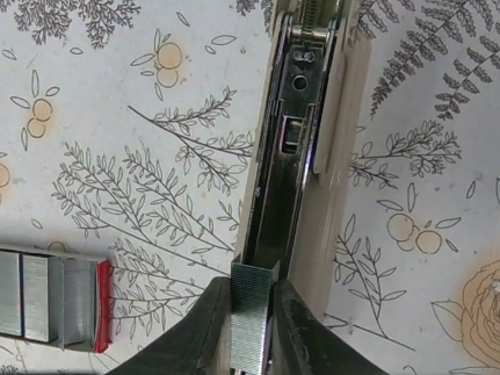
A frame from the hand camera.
Quick one: depth of the single staple strip located at x=252, y=329? Give it in cm. Reply in plain English.
15.3 cm from the camera.
